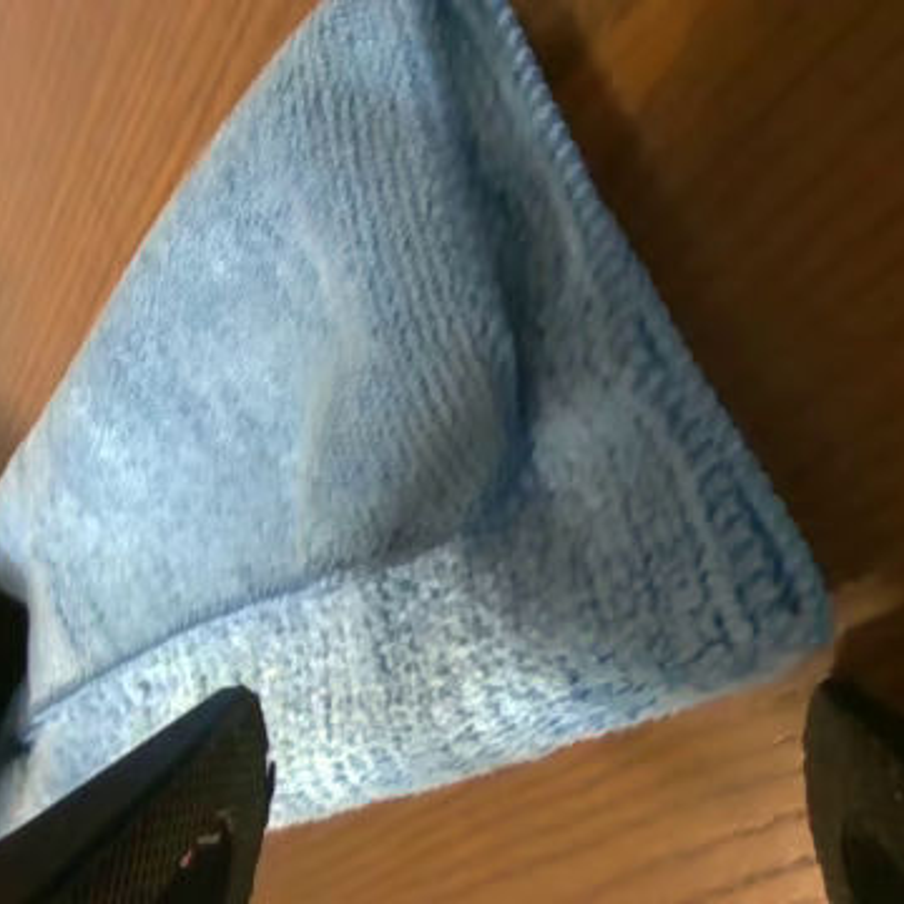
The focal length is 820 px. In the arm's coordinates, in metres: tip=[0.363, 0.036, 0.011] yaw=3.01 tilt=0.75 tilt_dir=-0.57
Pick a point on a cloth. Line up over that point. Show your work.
Cloth: at (385, 498)
Going straight down, the gripper lands at: (588, 710)
Error right in the image: about -0.033 m
Error up in the image: about 0.025 m
Image right, in the arm's axes = (cos(yaw), sin(yaw)) = (cos(3.01), sin(3.01)) = (-0.991, 0.131)
Image up, in the arm's axes = (-sin(yaw), cos(yaw)) = (-0.131, -0.991)
Move = error right * image right + error up * image up = -0.033 * (-0.991, 0.131) + 0.025 * (-0.131, -0.991) = (0.029, -0.029) m
New position = tip + move = (0.363, 0.036) + (0.029, -0.029) = (0.392, 0.007) m
Distance to move = sqrt(0.029^2 + (-0.029)^2) = 0.041 m
Lined up before moving (within 0.02 m)? 0.041 >= 0.02, so no
